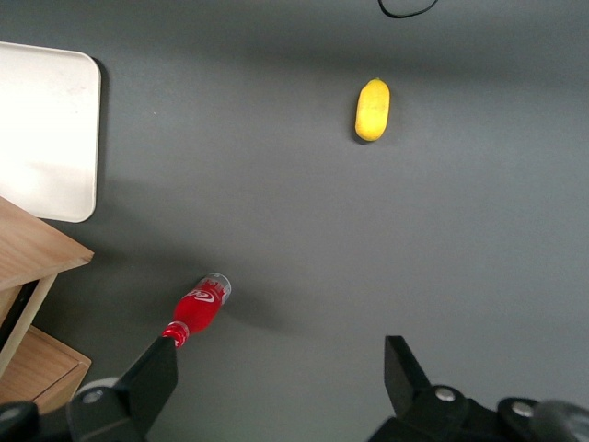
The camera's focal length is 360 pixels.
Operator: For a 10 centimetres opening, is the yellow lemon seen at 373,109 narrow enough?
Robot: yes
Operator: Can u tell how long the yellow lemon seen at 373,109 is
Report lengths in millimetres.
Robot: approximately 93 millimetres
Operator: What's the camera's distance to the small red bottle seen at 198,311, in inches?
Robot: approximately 18.7 inches
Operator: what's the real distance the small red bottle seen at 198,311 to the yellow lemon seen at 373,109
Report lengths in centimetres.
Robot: approximately 37.2 centimetres
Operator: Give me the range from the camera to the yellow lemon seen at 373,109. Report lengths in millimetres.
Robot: approximately 507 millimetres
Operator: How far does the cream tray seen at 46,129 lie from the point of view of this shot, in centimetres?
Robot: approximately 57.2 centimetres
